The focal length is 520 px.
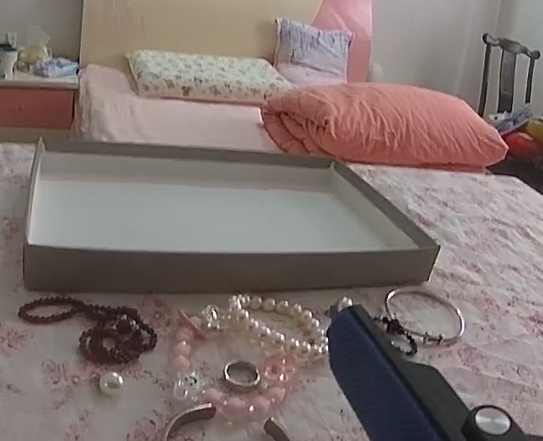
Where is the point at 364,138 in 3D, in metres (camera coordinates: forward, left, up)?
(1.393, -0.261, 0.216)

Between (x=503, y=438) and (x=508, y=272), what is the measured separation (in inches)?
18.11

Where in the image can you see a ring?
(242, 373)

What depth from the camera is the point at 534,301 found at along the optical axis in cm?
43.8

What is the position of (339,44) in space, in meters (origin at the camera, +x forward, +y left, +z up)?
(2.448, -0.368, 0.843)

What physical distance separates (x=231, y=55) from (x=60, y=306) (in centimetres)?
220.7

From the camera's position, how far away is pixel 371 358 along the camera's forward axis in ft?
0.331

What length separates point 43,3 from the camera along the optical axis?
1979 millimetres

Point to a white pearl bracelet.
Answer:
(276, 325)

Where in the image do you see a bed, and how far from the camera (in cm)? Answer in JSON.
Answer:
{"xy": [204, 123], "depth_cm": 172.1}

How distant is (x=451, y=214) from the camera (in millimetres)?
592

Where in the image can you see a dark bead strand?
(111,329)

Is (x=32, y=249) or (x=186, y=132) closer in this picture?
(x=32, y=249)

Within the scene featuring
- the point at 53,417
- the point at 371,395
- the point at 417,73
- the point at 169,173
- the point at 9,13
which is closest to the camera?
the point at 371,395

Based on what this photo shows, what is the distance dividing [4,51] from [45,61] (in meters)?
0.187

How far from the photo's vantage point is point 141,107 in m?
1.749

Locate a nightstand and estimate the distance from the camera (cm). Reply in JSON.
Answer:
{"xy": [24, 107], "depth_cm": 183.1}

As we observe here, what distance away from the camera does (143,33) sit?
2.148 m

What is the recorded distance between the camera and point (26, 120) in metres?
1.860

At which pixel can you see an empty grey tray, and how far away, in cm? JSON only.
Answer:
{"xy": [228, 268], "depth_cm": 34.4}

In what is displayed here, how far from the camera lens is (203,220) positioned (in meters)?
0.443

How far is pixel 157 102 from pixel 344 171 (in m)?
1.433

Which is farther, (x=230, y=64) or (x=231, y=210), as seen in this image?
(x=230, y=64)
